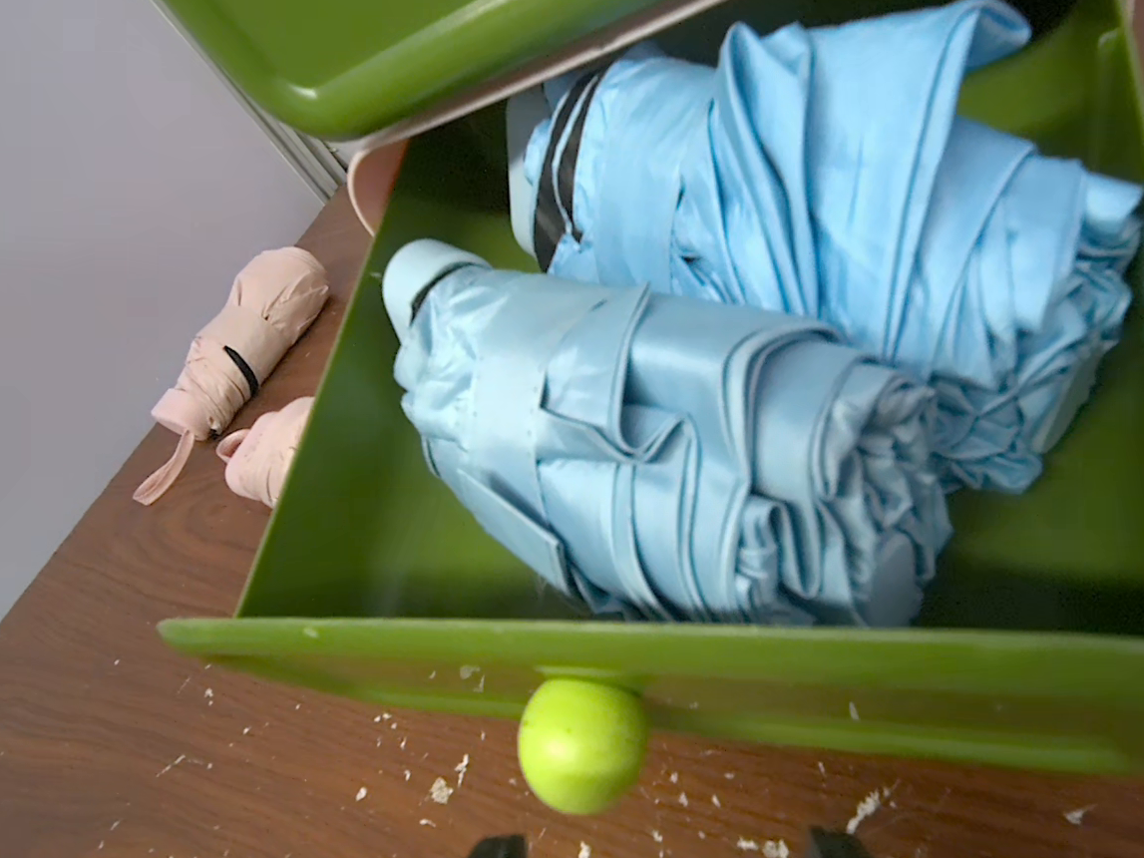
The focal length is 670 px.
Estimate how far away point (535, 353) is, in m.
0.127
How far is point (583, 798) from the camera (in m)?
0.117
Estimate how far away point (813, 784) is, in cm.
19.3
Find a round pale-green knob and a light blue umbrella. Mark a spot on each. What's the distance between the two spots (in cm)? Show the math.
Round pale-green knob: at (581, 724), depth ~ 11.4 cm
Light blue umbrella: at (688, 454), depth ~ 11.2 cm
Difference across the image ~ 4.7 cm
Depth difference = 11.4 - 11.2 = 0.2 cm
Distance = sqrt(difference across the image**2 + depth difference**2) = sqrt(4.7**2 + 0.2**2) = 4.7 cm
